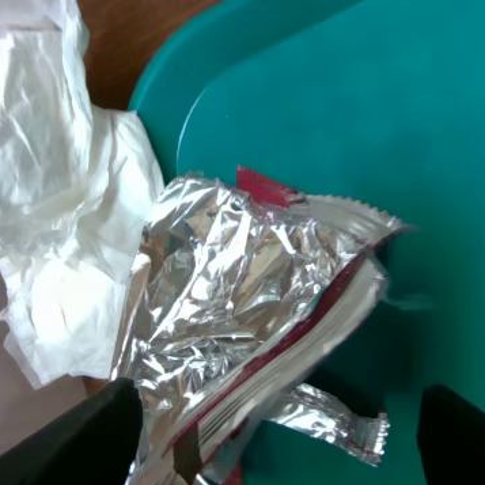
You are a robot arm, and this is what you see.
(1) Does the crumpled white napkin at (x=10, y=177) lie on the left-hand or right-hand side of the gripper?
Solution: left
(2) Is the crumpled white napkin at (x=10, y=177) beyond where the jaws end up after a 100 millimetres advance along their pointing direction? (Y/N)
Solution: N
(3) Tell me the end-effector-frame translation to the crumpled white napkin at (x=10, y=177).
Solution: 80 millimetres to the left / 33 millimetres up / 56 millimetres forward
